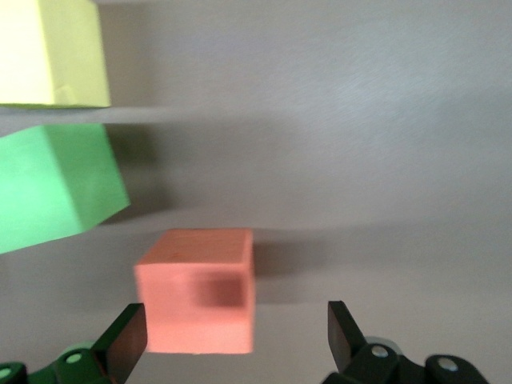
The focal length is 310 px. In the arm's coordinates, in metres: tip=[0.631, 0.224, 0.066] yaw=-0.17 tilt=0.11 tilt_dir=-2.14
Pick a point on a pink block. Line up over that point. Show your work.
Pink block: pixel (194, 276)
Where the gripper would land: (238, 297)
Error right in the image ≈ -0.025 m
Error up in the image ≈ 0.013 m
Image right, in the arm's axes = (cos(yaw), sin(yaw)) = (cos(-0.17), sin(-0.17)) = (0.986, -0.169)
Image up, in the arm's axes = (-sin(yaw), cos(yaw)) = (0.169, 0.986)
Move = error right × image right + error up × image up = -0.025 × (0.986, -0.169) + 0.013 × (0.169, 0.986) = (-0.022, 0.017) m
Goal = tip + move = (0.631, 0.224) + (-0.022, 0.017) = (0.609, 0.241) m
Length of the move = √((-0.022)² + 0.017²) = 0.028 m
Lined up already (within 0.02 m)? 0.028 ≥ 0.02, so no
